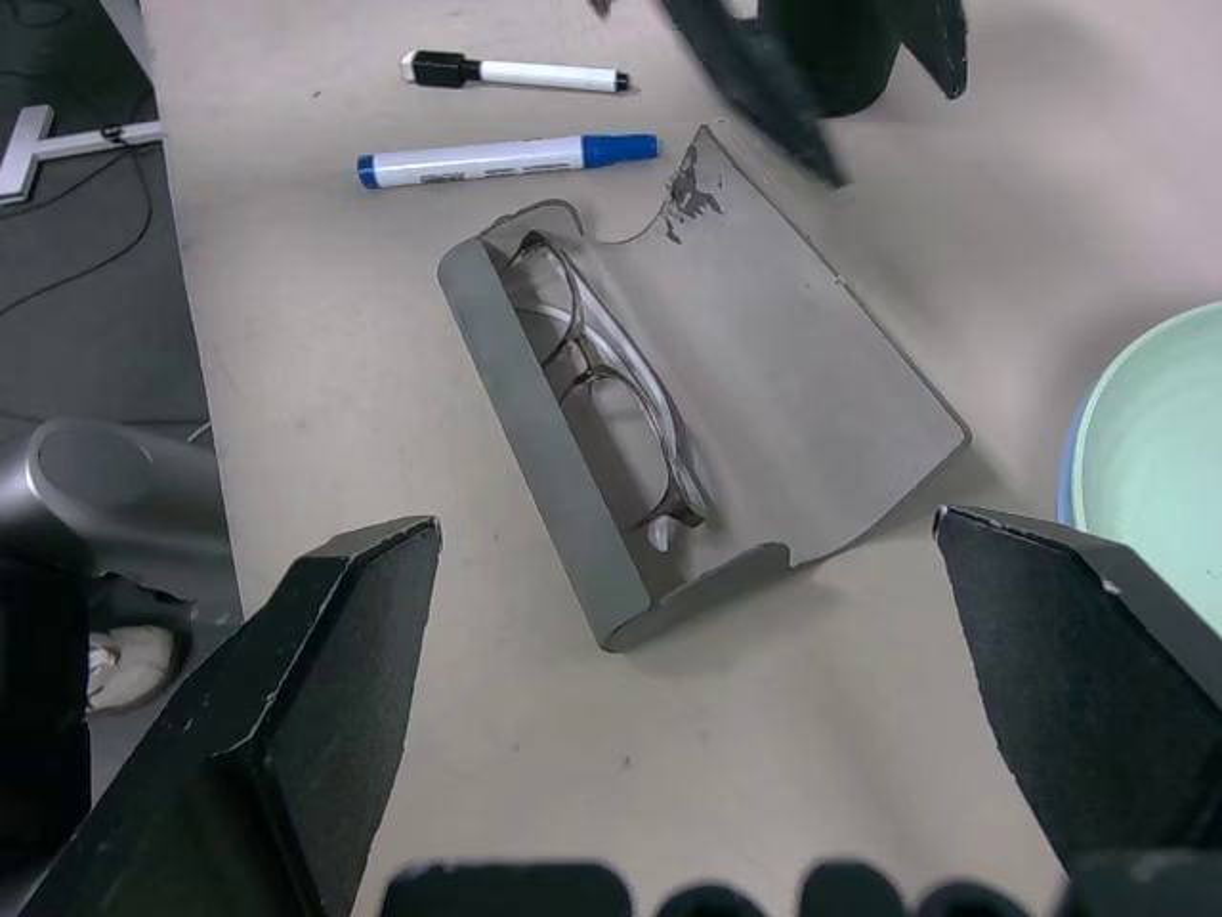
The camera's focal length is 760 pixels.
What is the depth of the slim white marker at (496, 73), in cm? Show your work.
Physical size: about 11.3 cm
Edges: (401, 66), (630, 83)
Size in pixels = sqrt((630 - 401)^2 + (83 - 66)^2) = 230 px
Depth = focal length * physical size / size in pixels = 760 * 11.3 / 230 = 37.3 cm
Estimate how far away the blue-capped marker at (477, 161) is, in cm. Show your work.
Physical size: about 12.9 cm
Edges: (357, 172), (658, 146)
Size in pixels = sqrt((658 - 357)^2 + (172 - 146)^2) = 302 px
Depth = focal length * physical size / size in pixels = 760 * 12.9 / 302 = 32.5 cm
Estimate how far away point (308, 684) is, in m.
0.065
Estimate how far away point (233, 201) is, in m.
0.337
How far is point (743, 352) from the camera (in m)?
0.265
